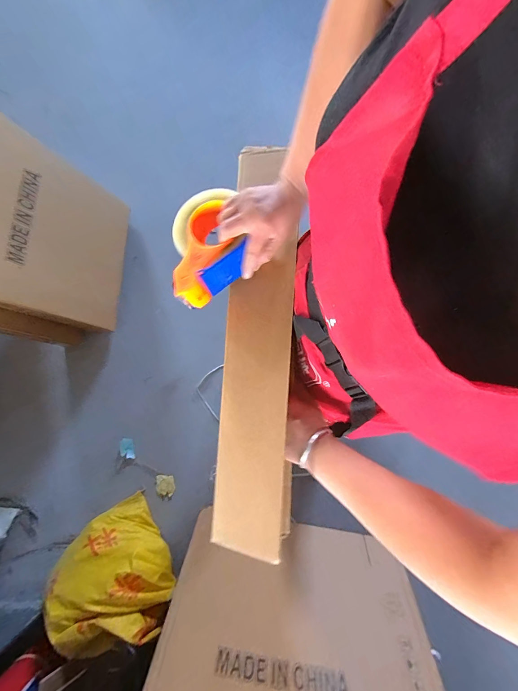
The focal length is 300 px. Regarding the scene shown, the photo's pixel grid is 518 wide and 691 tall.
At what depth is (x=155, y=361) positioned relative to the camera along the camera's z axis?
1.383 metres

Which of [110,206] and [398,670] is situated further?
[110,206]

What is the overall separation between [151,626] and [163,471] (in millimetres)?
482

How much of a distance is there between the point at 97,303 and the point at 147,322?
223mm

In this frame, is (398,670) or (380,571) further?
(380,571)

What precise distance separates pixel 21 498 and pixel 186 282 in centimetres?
140.6

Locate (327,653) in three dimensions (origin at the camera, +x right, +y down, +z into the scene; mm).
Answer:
(189, 855, 844)

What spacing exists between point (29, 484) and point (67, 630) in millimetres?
602

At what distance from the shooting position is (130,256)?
1348mm

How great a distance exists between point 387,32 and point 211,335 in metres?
1.335

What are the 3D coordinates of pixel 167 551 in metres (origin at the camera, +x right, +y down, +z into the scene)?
(-0.331, 0.740, 1.095)

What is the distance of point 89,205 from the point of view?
1.220 m

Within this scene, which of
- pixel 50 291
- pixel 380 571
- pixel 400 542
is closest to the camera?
pixel 400 542

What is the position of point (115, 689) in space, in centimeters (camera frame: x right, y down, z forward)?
(-43.8, 104.5, 92.4)

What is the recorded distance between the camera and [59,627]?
0.938m

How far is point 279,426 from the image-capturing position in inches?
16.22

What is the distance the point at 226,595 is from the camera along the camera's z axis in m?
0.928

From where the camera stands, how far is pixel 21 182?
1.030 meters

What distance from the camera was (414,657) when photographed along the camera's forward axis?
34.03 inches

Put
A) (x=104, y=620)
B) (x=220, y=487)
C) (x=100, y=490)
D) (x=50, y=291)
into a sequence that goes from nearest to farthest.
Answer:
(x=220, y=487) < (x=104, y=620) < (x=50, y=291) < (x=100, y=490)

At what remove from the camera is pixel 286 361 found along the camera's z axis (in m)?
0.438

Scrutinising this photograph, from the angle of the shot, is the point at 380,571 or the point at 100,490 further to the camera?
the point at 100,490

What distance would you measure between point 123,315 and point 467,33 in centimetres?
143.3
